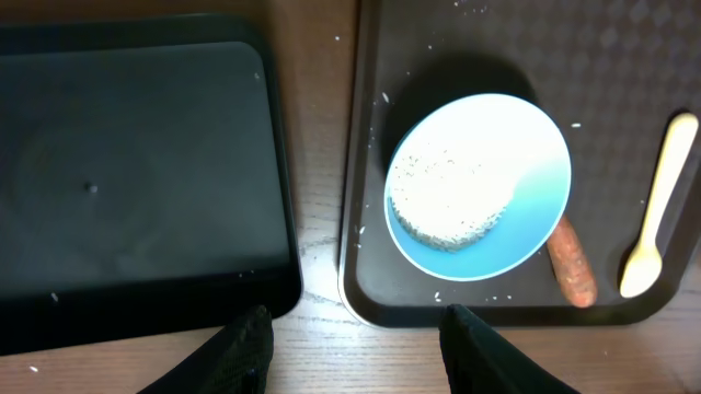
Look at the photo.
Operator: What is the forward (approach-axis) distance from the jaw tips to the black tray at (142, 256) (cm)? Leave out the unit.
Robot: 13.8
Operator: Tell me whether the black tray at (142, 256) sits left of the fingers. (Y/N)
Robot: Y
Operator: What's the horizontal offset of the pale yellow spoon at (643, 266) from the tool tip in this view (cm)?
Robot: right by 25.4
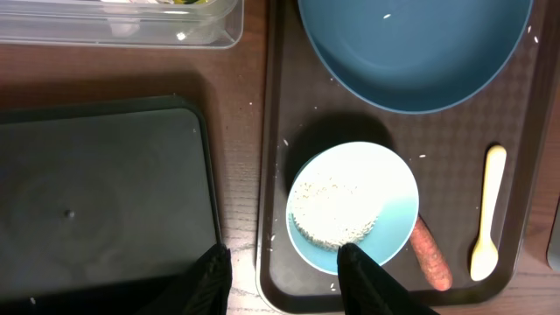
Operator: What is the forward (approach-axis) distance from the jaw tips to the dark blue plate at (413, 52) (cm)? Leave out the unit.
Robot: 21.9
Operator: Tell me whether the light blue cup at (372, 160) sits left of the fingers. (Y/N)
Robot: N
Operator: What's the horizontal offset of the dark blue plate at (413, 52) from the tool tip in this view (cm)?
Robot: right by 12.7
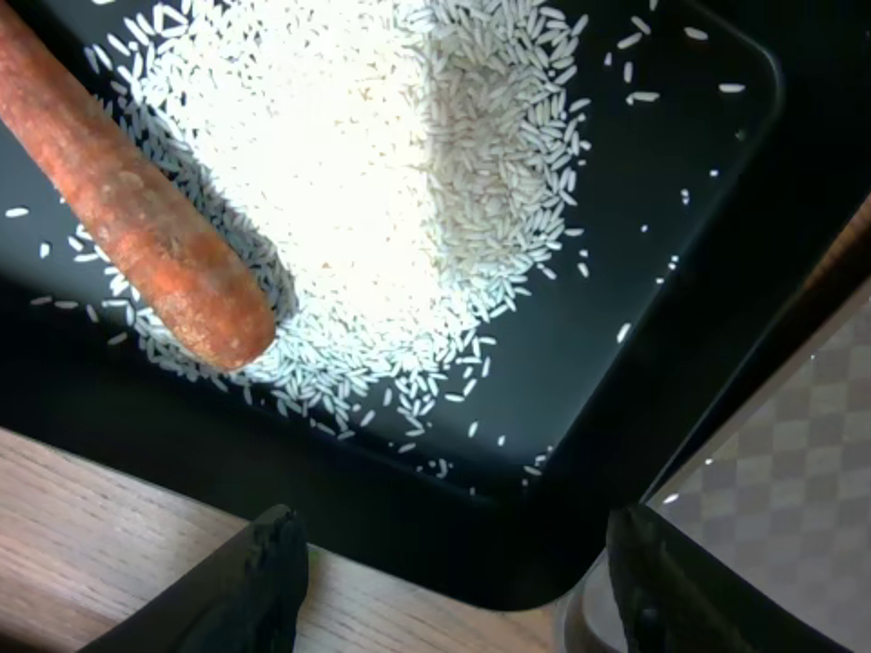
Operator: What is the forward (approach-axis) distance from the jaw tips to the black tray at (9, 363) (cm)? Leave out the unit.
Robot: 7.3
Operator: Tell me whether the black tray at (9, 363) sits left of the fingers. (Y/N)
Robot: Y
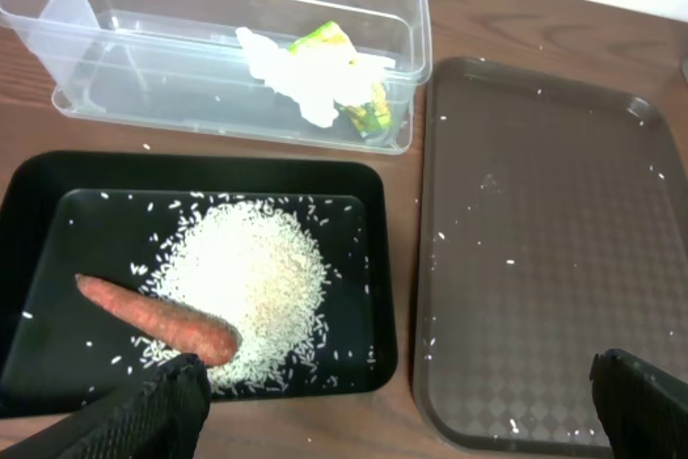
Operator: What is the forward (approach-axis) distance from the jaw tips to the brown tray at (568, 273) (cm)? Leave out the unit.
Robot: 26.9
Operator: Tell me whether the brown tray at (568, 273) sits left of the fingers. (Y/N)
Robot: N
